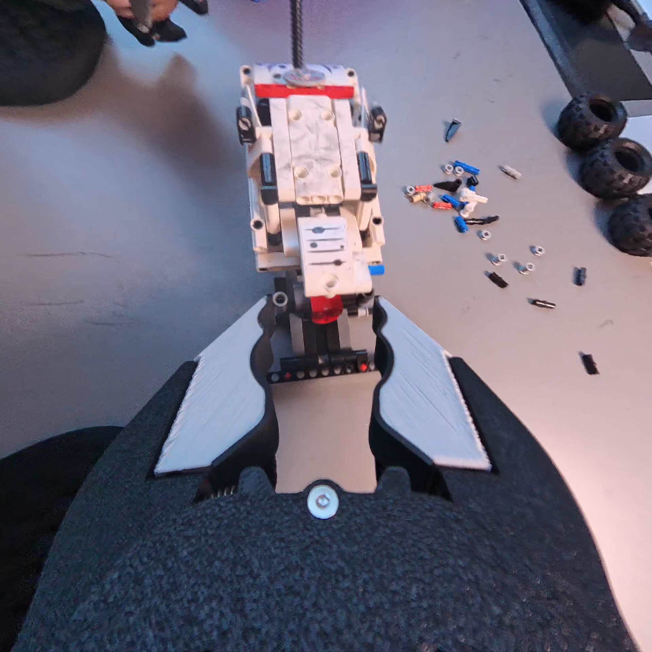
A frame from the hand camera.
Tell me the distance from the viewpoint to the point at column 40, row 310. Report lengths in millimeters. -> 181 mm from the camera.
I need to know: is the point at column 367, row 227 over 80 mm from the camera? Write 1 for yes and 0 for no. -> 1
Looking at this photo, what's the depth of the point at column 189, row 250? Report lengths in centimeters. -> Roughly 20.4 cm from the viewpoint.
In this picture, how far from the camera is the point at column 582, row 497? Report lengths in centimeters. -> It's 18.5 cm away.
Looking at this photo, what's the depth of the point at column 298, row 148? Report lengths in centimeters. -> 13.2 cm, roughly.
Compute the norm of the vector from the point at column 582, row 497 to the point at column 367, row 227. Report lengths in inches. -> 9.1 in
